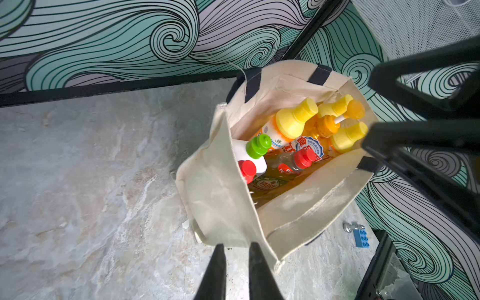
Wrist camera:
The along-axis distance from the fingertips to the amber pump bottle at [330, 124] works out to 8.8in.
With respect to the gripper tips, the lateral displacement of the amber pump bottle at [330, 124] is 6.5in to the right.
